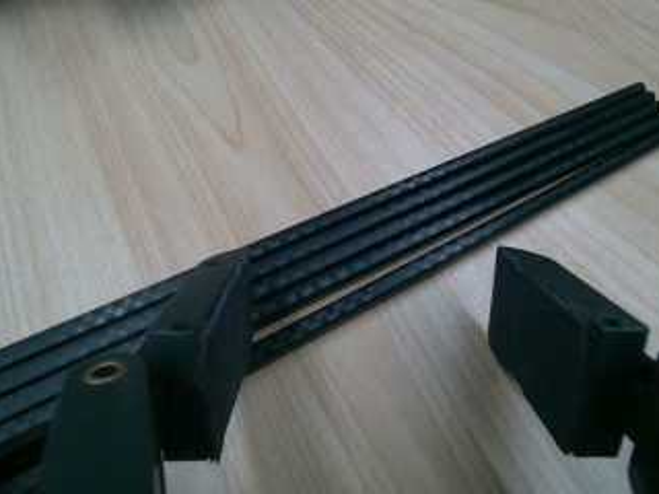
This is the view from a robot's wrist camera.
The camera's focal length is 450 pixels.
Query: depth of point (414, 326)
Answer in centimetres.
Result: About 11.0 centimetres
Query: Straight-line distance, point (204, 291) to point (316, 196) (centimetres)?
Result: About 6.4 centimetres
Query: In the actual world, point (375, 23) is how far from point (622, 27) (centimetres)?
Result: About 9.3 centimetres
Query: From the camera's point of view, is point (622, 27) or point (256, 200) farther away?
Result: Point (622, 27)
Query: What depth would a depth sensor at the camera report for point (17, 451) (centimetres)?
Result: About 9.6 centimetres
